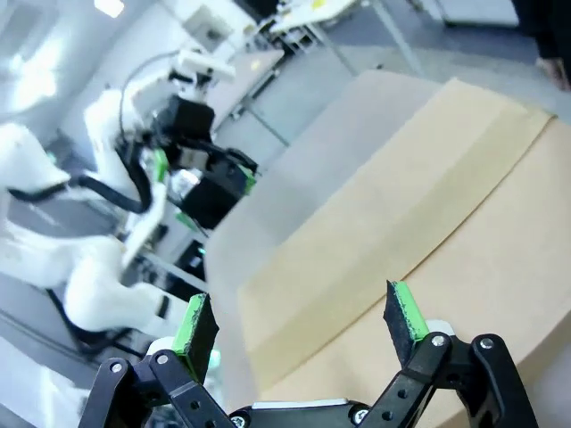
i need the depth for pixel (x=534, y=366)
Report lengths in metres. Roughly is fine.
0.15 m
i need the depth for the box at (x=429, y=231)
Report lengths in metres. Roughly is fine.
0.23 m
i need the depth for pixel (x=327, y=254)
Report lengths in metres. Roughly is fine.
0.30 m
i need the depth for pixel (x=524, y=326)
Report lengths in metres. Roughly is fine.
0.14 m
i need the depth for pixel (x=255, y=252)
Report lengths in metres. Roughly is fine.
0.61 m
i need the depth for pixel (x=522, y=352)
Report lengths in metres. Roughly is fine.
0.14 m
